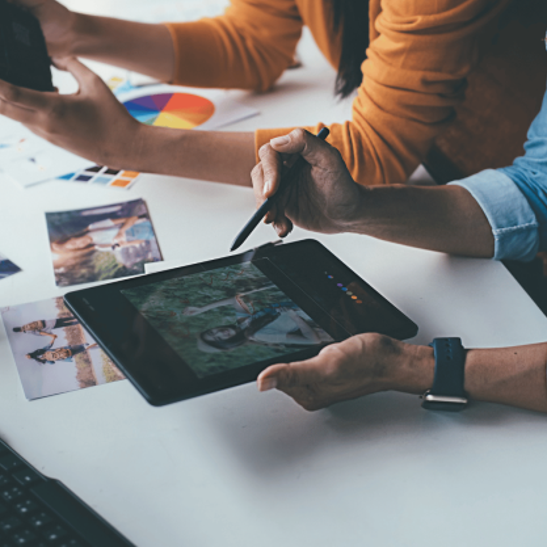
[request] Could you estimate how far the pen at [272, 198] is from the camera in centimeters?
[reply] about 83.9 centimeters
